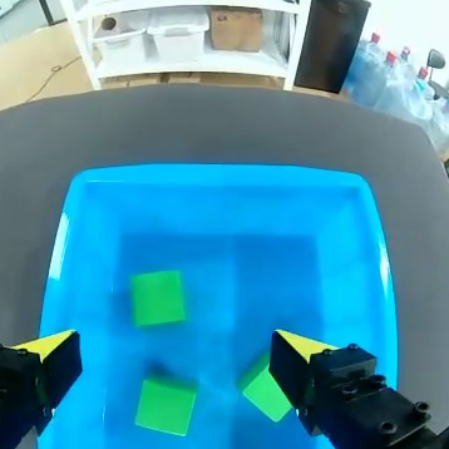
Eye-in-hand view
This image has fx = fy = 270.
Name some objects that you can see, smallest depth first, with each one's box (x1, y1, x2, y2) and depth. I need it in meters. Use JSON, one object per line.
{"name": "green cube", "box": [238, 354, 292, 421], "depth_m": 0.124}
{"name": "green cube", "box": [135, 376, 196, 436], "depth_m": 0.126}
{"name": "green cube", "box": [130, 271, 186, 326], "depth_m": 0.148}
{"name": "plastic water bottle", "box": [342, 33, 384, 95], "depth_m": 0.844}
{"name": "plastic water bottle", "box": [350, 51, 398, 108], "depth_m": 0.863}
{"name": "white storage bin", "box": [148, 8, 209, 63], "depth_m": 0.972}
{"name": "white storage bin", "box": [93, 13, 147, 64], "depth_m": 0.986}
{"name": "cardboard box", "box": [211, 6, 263, 53], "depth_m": 1.019}
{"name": "white shelf", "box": [97, 40, 287, 78], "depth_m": 1.120}

